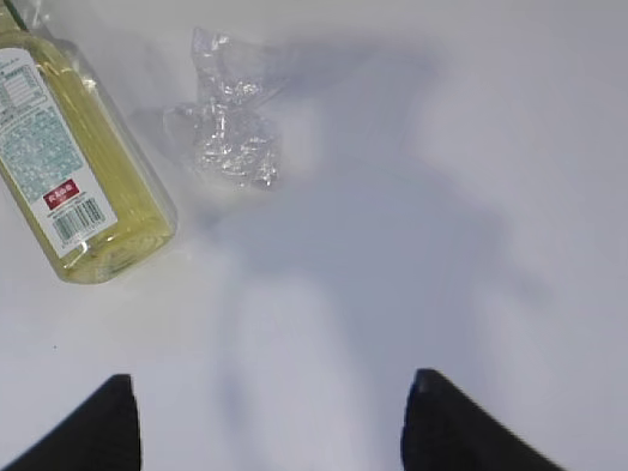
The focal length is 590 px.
In the end effector frame, the vertical misalignment between the approach axis and the yellow bottle seen at (56, 144) is 0.3 centimeters up.
In the end effector frame, the vertical misalignment between the approach axis and the crumpled plastic sheet seen at (225, 120) is 0.6 centimeters up.
Seen from the camera, the crumpled plastic sheet seen at (225, 120) lies at a depth of 35.6 centimeters.
The depth of the yellow bottle seen at (56, 144) is 30.9 centimeters.
In the left-right direction, the crumpled plastic sheet seen at (225, 120) is displaced from the claw by 2.0 centimeters left.
With respect to the gripper tips, the lateral displacement of the yellow bottle seen at (56, 144) is 10.6 centimeters left.
